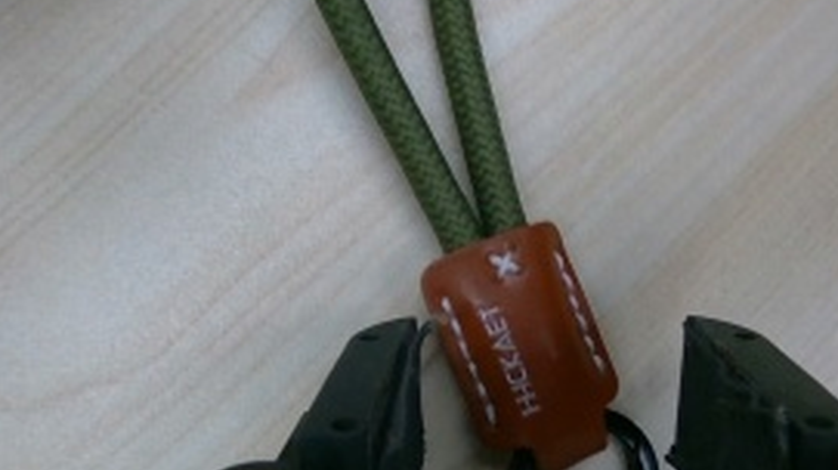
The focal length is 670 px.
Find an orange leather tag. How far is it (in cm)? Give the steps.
Pixel: (505, 298)
Edges: (483, 243), (570, 464)
Apparent span = sqrt((570 - 483)^2 + (464 - 243)^2) = 238 px
True span ≈ 3.9 cm
Distance from the camera = focal length * true span / apparent span = 670 * 3.9 / 238 = 11.0 cm
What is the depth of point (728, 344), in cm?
8.6
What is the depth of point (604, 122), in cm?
11.9
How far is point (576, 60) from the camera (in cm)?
11.9
